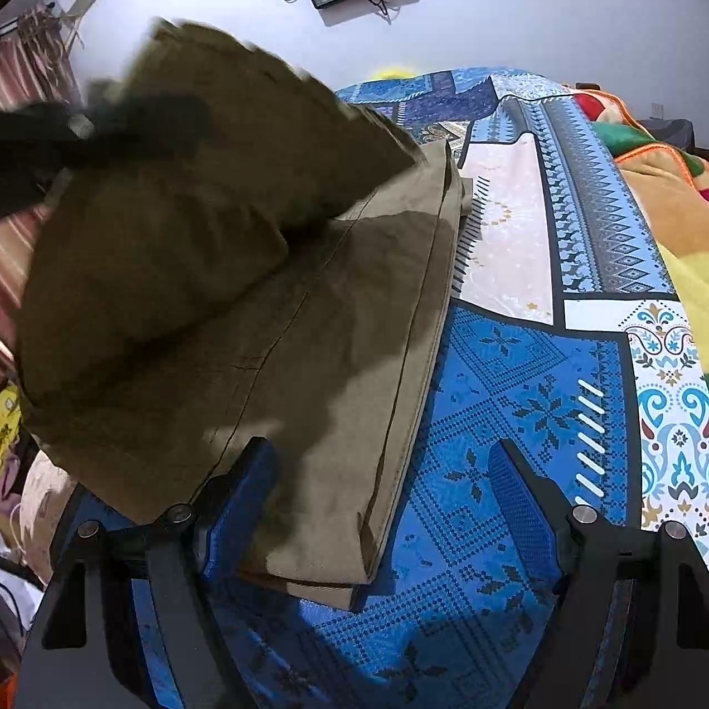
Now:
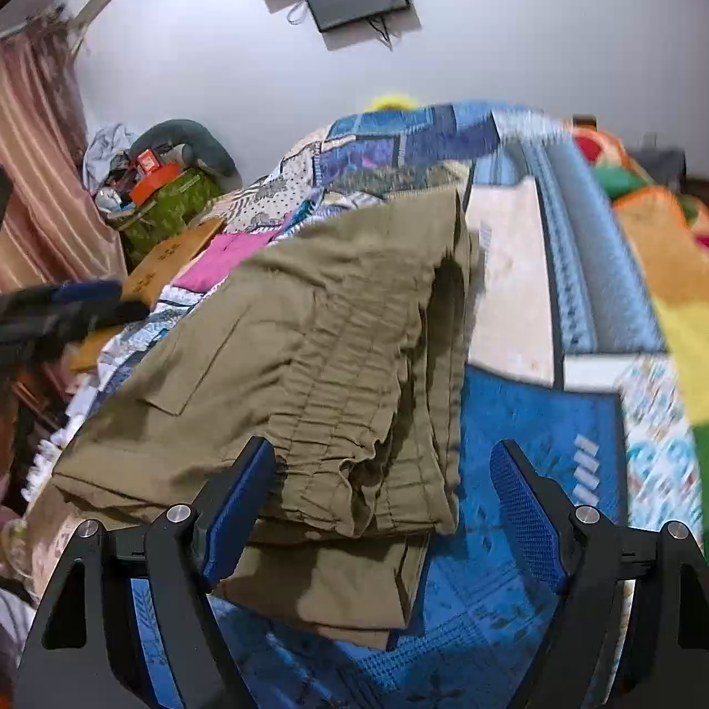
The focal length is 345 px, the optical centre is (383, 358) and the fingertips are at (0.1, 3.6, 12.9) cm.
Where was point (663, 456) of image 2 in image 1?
[676, 402]
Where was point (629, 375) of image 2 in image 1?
[636, 319]
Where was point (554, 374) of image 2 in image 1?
[553, 315]
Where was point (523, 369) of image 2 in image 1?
[519, 311]
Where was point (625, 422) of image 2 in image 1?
[634, 364]
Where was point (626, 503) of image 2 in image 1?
[638, 451]
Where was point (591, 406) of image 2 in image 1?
[595, 347]
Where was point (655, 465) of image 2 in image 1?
[669, 412]
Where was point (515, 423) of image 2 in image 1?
[510, 363]
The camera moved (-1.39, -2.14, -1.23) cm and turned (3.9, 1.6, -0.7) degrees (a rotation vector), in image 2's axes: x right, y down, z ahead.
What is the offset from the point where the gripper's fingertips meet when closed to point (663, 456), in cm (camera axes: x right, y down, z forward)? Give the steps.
Match in image 1: (676, 402)
Lens distortion: too large to triangulate
Depth by eye ≈ 13.6 cm
Right of the camera ≈ 15.3 cm
Down from the camera ≈ 5.3 cm
Offset = (right, down, depth) - fingertips = (15.3, 5.3, 13.6) - (0.1, 3.6, 12.9) = (15.2, 1.7, 0.7) cm
Between the fingers? no
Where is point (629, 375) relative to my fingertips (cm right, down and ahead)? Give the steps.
Match in image 1: (636, 319)
Lens distortion: too large to triangulate
Depth by eye ≈ 18.1 cm
Right of the camera ≈ 15.9 cm
Down from the camera ≈ 1.1 cm
Offset = (right, down, depth) - fingertips = (15.9, 1.1, 18.1) - (0.1, 3.6, 12.9) = (15.8, -2.5, 5.2) cm
Between the fingers? no
